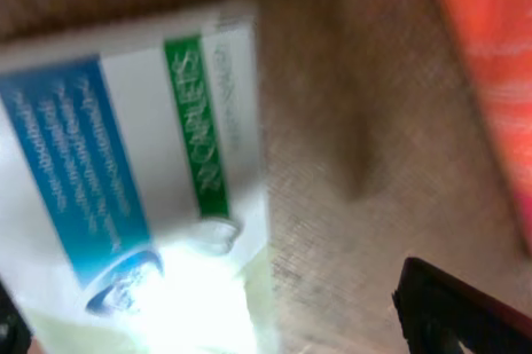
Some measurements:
Which way is the white Panadol box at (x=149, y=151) from the fingertips, left or right, and how far, in cm? Roughly is fine. Number only. Positive means right.
Answer:
-1
